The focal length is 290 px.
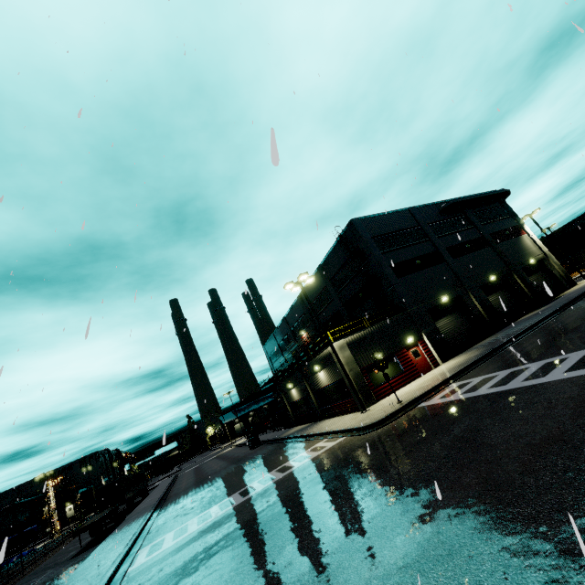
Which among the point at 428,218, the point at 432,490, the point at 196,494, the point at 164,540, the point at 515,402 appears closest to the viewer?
the point at 432,490

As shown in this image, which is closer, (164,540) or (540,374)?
(540,374)

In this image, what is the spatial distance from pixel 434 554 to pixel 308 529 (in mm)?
3803

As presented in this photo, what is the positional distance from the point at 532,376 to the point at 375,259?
56.6 ft

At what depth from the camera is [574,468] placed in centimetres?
471

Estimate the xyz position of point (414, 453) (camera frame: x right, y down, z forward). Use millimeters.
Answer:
(3595, 4753, 8617)

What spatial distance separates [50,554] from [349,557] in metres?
37.9

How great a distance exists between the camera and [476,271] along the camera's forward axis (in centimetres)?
3016

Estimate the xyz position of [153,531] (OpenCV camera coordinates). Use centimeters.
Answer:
(-764, 1310, 1603)

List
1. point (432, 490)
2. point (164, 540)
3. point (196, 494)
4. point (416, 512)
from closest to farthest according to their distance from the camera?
1. point (416, 512)
2. point (432, 490)
3. point (164, 540)
4. point (196, 494)

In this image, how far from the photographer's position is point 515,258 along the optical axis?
33281 mm

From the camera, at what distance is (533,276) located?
33219 mm

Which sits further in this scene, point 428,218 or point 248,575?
point 428,218

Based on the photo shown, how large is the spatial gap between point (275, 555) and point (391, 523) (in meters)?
2.96

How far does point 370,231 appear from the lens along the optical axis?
1110 inches

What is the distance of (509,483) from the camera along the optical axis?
16.8 feet

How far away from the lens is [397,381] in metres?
21.5

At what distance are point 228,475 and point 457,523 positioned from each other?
22.1 meters

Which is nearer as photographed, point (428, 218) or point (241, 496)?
point (241, 496)

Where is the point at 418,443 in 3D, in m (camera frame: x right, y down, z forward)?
(3.99, 4.81, 9.30)

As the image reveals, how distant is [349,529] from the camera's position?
6238 mm

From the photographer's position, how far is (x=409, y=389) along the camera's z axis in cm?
1870

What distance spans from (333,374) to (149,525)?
15.2 m
